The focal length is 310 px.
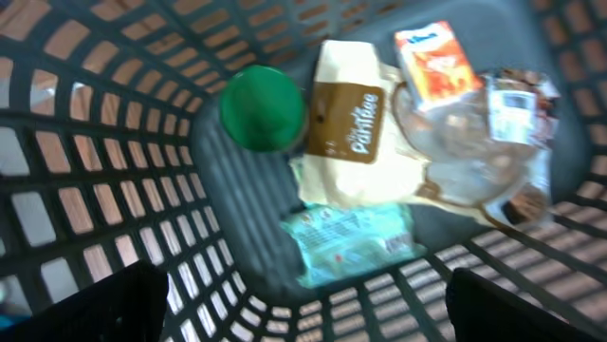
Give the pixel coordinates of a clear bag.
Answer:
(492, 142)

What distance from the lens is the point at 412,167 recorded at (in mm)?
264

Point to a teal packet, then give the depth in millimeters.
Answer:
(350, 240), 293 millimeters

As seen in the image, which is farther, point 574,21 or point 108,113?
point 574,21

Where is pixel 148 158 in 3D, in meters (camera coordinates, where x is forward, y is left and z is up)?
(0.246, 0.126, 0.011)

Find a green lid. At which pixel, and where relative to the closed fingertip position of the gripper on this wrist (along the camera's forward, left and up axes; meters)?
(262, 107), offset (0.140, 0.032, 0.083)

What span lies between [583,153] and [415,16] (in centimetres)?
20.6

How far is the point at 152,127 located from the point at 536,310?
0.880 feet

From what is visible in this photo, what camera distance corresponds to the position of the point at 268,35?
253mm

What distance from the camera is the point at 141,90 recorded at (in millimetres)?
234

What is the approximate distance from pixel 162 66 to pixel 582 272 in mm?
325

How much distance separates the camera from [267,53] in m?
0.28

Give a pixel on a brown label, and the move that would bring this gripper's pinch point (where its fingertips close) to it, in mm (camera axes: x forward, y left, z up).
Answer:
(353, 133), offset (177, -44, 68)

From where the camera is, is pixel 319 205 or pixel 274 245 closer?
pixel 319 205

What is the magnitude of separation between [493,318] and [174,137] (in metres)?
0.28

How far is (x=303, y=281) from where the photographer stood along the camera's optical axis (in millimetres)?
298

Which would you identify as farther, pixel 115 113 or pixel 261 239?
pixel 261 239

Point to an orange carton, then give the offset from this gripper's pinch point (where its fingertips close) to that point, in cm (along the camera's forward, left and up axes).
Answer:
[434, 63], offset (18.7, -12.1, 13.4)

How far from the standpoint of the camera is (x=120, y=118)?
8.75 inches

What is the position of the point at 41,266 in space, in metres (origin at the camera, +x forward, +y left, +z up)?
(0.142, 0.123, -0.044)

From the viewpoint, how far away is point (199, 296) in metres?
0.24

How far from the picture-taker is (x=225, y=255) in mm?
300
